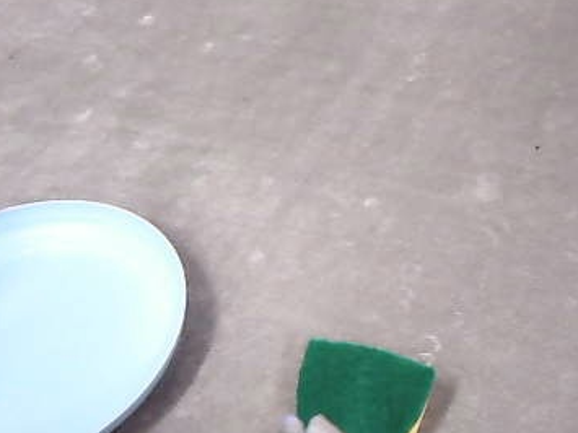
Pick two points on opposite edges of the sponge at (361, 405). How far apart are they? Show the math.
Physical size ≈ 6.2 cm
Endpoints: (298, 383), (418, 425)
Size in pixels = √((418 − 298)² + (425 − 383)²) = 127 px
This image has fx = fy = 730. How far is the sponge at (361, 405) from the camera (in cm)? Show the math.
Distance = focal length × physical size / size in pixels = 730 × 6.2 / 127 = 35.6 cm
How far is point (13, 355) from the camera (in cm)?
42.8
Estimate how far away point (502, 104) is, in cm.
53.3
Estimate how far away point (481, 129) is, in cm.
51.9
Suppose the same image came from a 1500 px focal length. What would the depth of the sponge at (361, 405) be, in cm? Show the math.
Distance = focal length × physical size / size in pixels = 1500 × 6.2 / 127 = 73.2 cm
